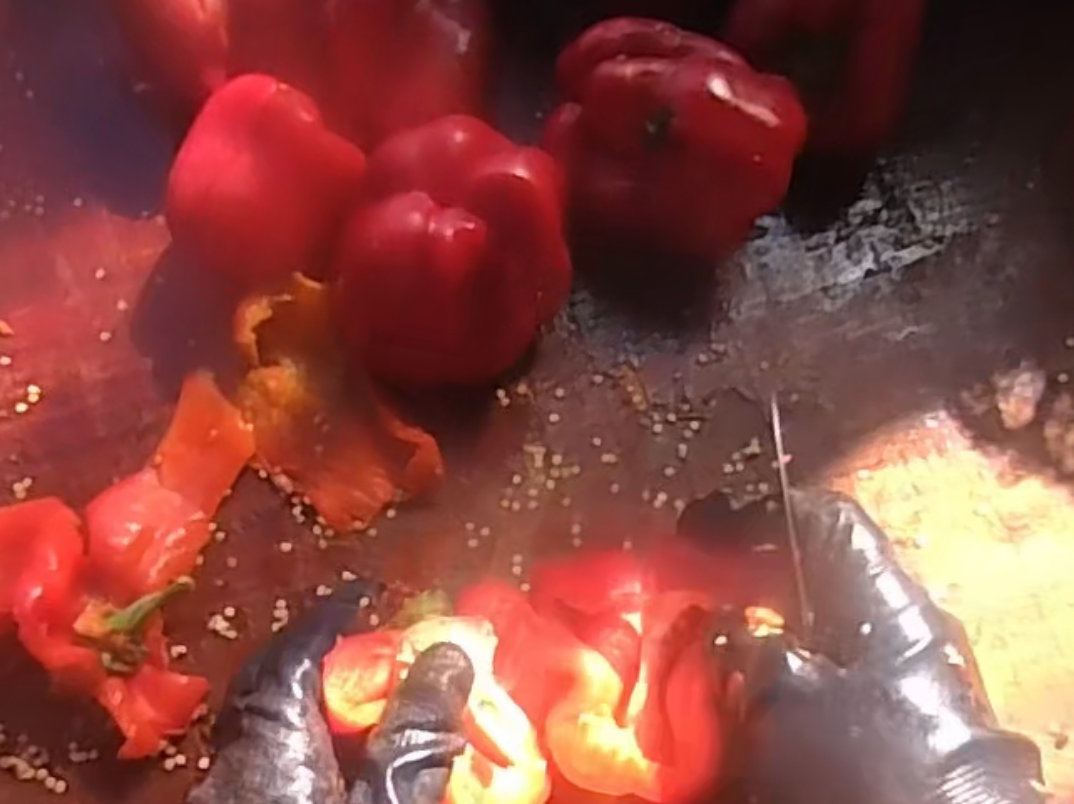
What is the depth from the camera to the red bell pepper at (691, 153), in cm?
40.5
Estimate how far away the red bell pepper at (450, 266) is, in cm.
38.2
